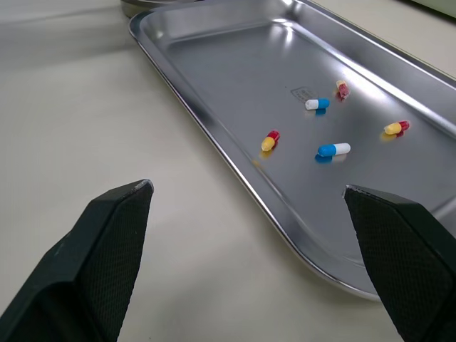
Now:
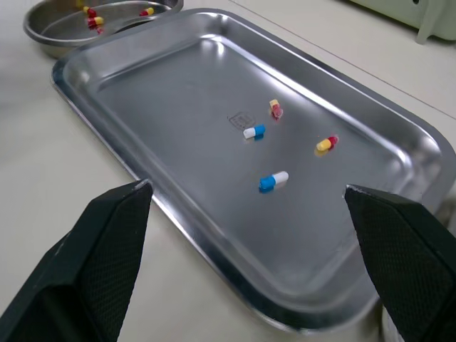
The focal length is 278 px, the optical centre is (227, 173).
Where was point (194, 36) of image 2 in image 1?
[265, 18]
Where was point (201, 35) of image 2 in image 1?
[272, 19]
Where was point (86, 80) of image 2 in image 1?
[159, 36]
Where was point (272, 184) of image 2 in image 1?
[331, 154]
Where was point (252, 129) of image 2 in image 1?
[315, 100]
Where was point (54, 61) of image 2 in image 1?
[133, 20]
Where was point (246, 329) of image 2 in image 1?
[285, 285]
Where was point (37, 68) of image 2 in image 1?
[117, 23]
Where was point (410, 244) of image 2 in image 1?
on the gripper
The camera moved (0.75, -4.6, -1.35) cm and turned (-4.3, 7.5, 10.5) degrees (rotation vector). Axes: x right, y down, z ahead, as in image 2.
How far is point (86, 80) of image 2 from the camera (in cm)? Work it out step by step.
Match in image 1: (159, 36)
Lens distortion: small
Without the rotation = (159, 36) rotated by (4.3, -7.5, -10.5) degrees = (87, 21)
Parallax in y = 21 - 80 = -59 px
Pixels from centre = 21 - 173 = -152 px
Depth = (focal length · move down - pixels from centre · move ahead) / parallax = (278 · (-4.6) - (-152) · (-1.35)) / (-59) = (-1278.8 - 205.2) / (-59) = -1484 / (-59) = 25.2 cm
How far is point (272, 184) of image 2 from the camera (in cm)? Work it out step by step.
Match in image 1: (331, 154)
Lens distortion: small
Without the rotation = (331, 154) rotated by (4.3, -7.5, -10.5) degrees = (285, 119)
Parallax in y = 119 - 184 = -65 px
Pixels from centre = 119 - 173 = -54 px
Depth = (focal length · move down - pixels from centre · move ahead) / parallax = (278 · (-4.6) - (-54) · (-1.35)) / (-65) = (-1278.8 - 72.9) / (-65) = -1351.7 / (-65) = 20.8 cm
